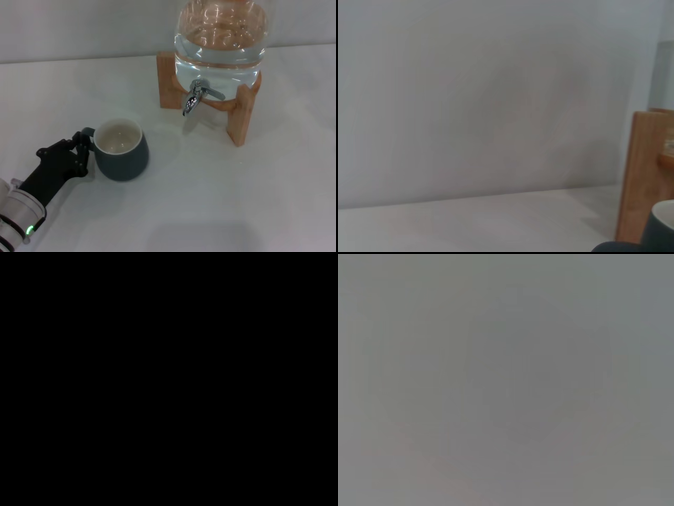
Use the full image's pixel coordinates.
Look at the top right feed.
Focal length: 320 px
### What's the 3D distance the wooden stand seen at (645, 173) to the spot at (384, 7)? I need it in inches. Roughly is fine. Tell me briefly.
About 13 inches, straight-line.

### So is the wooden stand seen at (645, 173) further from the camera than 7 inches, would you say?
yes

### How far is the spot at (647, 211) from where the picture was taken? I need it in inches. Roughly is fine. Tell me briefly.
It's roughly 13 inches from the lens.

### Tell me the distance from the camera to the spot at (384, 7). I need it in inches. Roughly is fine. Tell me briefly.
Depth: 14 inches.

